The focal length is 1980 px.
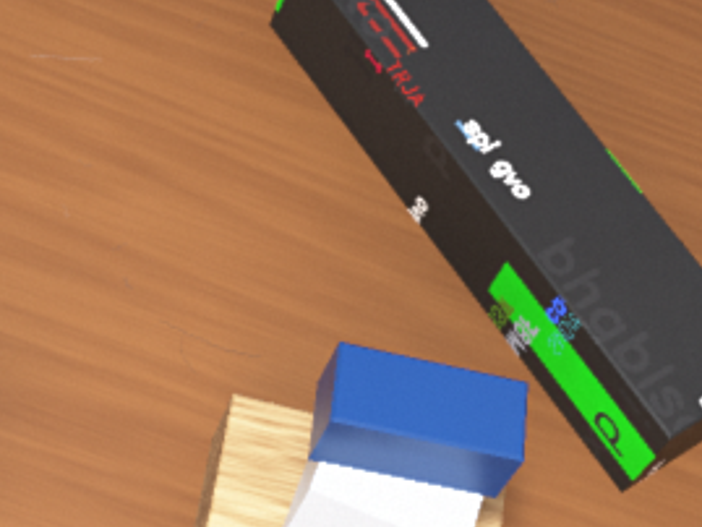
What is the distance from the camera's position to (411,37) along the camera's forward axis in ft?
1.940

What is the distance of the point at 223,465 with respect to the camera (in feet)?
1.690

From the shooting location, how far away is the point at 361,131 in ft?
1.999

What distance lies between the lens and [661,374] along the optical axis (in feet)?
1.817

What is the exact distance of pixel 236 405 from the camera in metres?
0.525

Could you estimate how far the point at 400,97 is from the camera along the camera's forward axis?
58.4 cm

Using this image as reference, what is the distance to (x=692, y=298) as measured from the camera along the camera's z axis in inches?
22.43

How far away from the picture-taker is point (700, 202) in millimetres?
638

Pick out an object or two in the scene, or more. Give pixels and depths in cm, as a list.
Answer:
- box [520,196]: 57.2 cm
- block [418,421]: 46.3 cm
